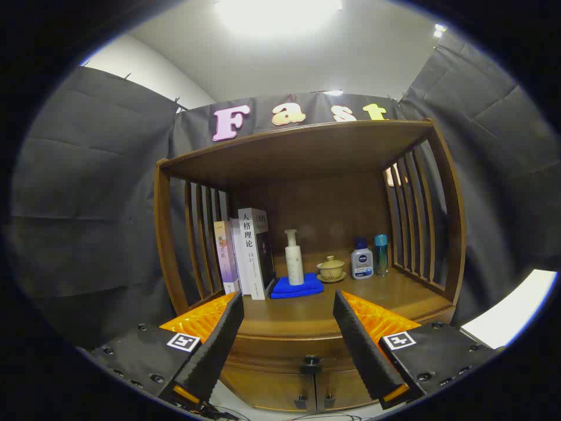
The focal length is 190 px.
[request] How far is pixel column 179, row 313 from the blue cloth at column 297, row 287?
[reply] ~29.0 centimetres
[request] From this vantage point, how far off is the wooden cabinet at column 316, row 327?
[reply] ~27.3 centimetres
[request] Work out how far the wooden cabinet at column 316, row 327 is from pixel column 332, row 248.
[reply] ~34.1 centimetres
